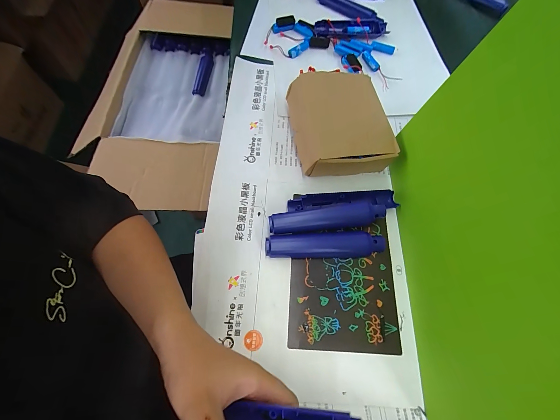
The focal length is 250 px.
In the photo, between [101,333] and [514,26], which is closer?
[514,26]

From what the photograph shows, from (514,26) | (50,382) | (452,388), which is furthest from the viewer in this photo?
(452,388)

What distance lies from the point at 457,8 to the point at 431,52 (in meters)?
0.282

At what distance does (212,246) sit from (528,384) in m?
0.431

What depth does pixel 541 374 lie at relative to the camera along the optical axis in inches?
11.71

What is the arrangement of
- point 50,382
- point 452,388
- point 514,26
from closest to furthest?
point 514,26
point 50,382
point 452,388

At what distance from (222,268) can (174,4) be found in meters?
0.717

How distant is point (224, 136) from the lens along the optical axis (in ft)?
1.383

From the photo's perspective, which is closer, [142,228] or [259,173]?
[142,228]

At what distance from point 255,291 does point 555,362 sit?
369mm

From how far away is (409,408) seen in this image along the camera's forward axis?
0.289m

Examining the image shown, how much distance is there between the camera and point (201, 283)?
326 mm

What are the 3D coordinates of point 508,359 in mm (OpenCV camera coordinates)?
(295, 193, 319)

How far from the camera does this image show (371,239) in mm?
355

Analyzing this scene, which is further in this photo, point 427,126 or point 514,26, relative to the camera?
point 427,126

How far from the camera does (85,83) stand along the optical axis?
1.157m

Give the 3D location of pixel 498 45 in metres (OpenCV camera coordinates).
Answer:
(0.229, -0.172, 0.260)

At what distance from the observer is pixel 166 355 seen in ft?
0.664

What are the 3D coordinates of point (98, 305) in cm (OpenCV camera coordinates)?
(-21.3, 11.2, 29.1)

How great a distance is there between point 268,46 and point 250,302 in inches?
18.59

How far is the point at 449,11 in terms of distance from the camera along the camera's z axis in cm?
68.3

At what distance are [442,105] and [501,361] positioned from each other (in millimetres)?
343

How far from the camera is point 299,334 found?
0.314 m
